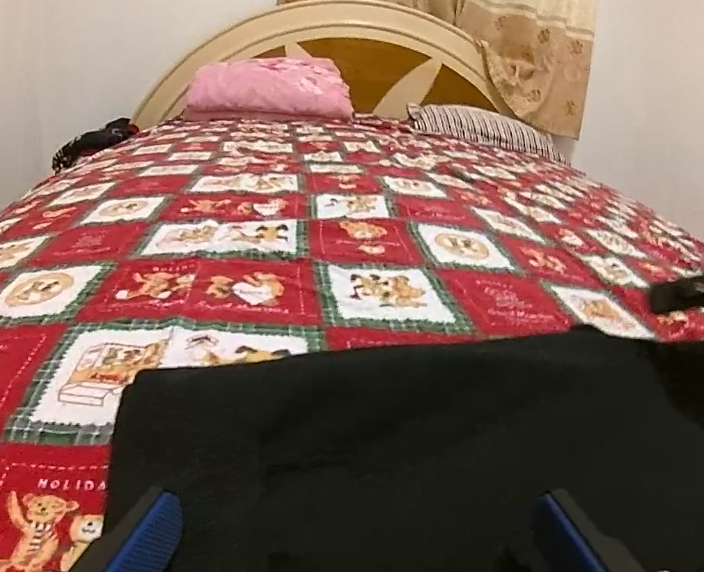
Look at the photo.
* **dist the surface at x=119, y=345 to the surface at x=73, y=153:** 1.5 m
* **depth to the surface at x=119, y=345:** 0.2 m
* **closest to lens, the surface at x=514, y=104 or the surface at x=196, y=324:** the surface at x=196, y=324
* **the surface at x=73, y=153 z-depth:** 1.3 m
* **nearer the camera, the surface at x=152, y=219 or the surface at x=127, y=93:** the surface at x=152, y=219
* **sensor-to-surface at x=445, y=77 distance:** 1.7 m
